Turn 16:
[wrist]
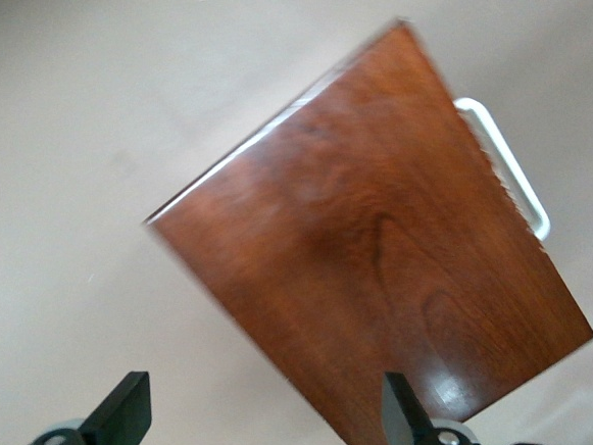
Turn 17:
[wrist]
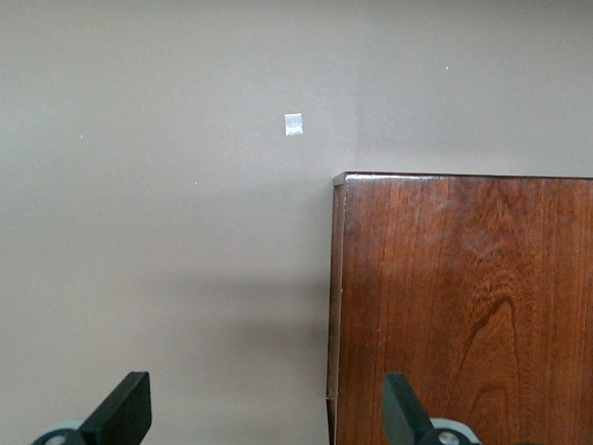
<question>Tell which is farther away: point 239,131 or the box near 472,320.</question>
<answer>point 239,131</answer>
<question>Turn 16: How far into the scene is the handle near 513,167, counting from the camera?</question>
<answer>38.7 cm</answer>
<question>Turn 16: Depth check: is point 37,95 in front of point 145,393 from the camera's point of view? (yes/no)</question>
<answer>no</answer>
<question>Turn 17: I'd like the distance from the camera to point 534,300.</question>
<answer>37.4 cm</answer>
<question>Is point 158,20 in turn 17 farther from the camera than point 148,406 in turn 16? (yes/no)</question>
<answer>yes</answer>
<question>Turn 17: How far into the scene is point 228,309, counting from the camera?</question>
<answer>59.3 cm</answer>
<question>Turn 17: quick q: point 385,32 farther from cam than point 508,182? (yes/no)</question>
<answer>yes</answer>
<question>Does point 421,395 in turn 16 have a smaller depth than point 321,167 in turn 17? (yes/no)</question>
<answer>yes</answer>
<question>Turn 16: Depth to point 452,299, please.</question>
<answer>35.3 cm</answer>
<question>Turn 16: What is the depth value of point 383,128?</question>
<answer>31.4 cm</answer>
